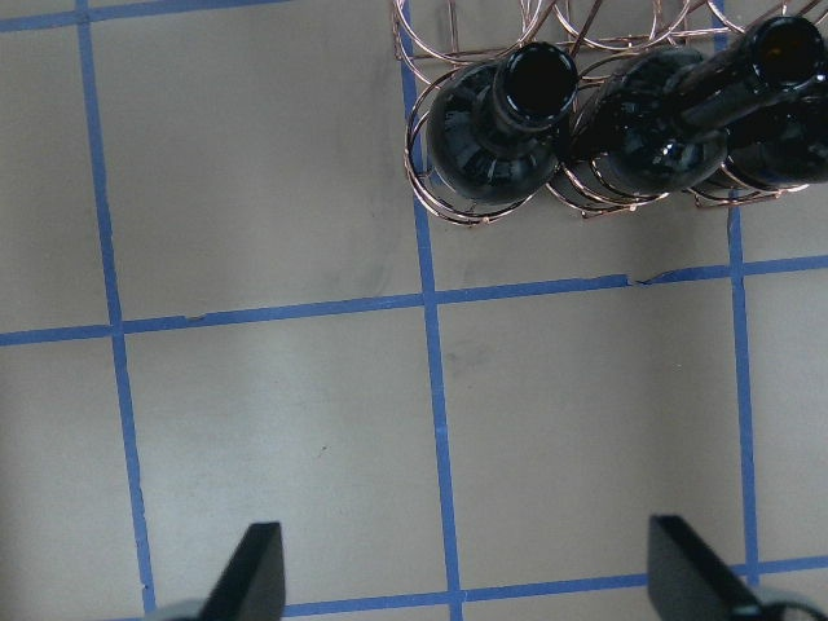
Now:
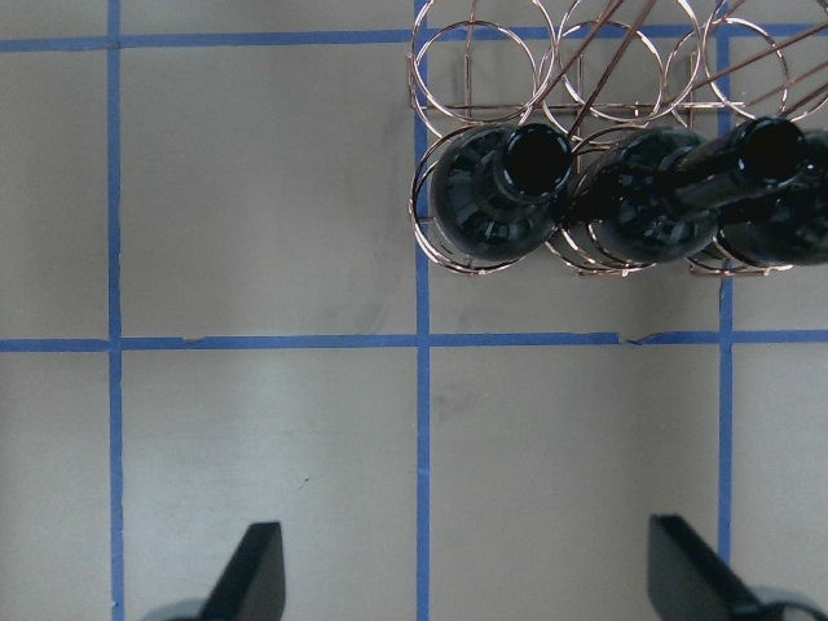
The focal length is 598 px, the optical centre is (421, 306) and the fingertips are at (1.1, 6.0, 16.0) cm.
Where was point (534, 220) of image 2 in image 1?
[537, 157]
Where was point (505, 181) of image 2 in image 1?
[509, 108]
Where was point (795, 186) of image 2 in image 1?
[806, 99]
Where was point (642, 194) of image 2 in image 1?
[647, 121]
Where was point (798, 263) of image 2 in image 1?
[811, 181]
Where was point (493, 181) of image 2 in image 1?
[493, 115]
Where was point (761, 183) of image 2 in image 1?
[777, 87]
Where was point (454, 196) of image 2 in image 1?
[452, 139]
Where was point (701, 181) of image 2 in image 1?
[707, 98]
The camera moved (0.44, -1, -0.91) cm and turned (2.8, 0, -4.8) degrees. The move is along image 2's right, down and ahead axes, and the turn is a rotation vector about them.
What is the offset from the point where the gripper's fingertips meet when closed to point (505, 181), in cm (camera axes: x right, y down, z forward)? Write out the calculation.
Same point in image 1: (509, 108)
Lens distortion: small
Corrected for the turn = (509, 108) rotated by (-2.8, 0, 4.8) degrees = (523, 148)
Parallax in y = 148 - 181 = -33 px
Pixels from centre = 148 - 306 = -158 px
Depth = (focal length × move down - pixels from centre × move ahead) / parallax = (598 × (-1) - (-158) × (-0.91)) / (-33) = (-598 - 143.78) / (-33) = -741.78 / (-33) = 22.5 cm
Right of the camera = (x - centre x) × depth / focal length = (505 - 421) × 22.5 / 598 = 3.2 cm
Down from the camera = (y - centre y) × depth / focal length = (181 - 306) × 22.5 / 598 = -4.7 cm
From the fingertips = (right, down, depth) - fingertips = (3.2, -4.7, 22.5) - (1.1, 6.0, 16.0) = (2.1, -10.7, 6.5) cm
If I closed now, would that point be between the fingertips? no
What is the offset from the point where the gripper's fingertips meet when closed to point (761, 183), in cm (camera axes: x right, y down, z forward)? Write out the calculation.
Same point in image 1: (777, 87)
Lens distortion: small
Corrected for the turn = (777, 87) rotated by (-2.8, 0, 4.8) degrees = (787, 149)
Parallax in y = 149 - 183 = -34 px
Pixels from centre = 149 - 306 = -157 px
Depth = (focal length × move down - pixels from centre × move ahead) / parallax = (598 × (-1) - (-157) × (-0.91)) / (-34) = (-598 - 142.87) / (-34) = -740.87 / (-34) = 21.8 cm
Right of the camera = (x - centre x) × depth / focal length = (761 - 421) × 21.8 / 598 = 12.4 cm
Down from the camera = (y - centre y) × depth / focal length = (183 - 306) × 21.8 / 598 = -4.5 cm
From the fingertips = (right, down, depth) - fingertips = (12.4, -4.5, 21.8) - (1.1, 6.0, 16.0) = (11.3, -10.5, 5.8) cm
If I closed now, would that point be between the fingertips? no
